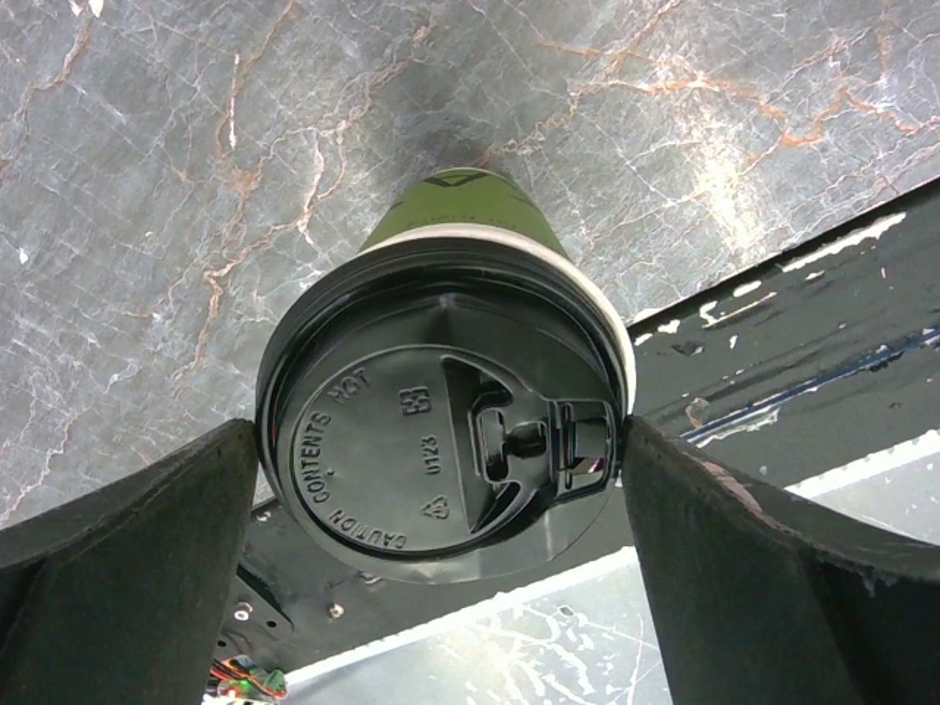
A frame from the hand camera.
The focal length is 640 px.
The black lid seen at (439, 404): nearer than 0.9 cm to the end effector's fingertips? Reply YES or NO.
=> NO
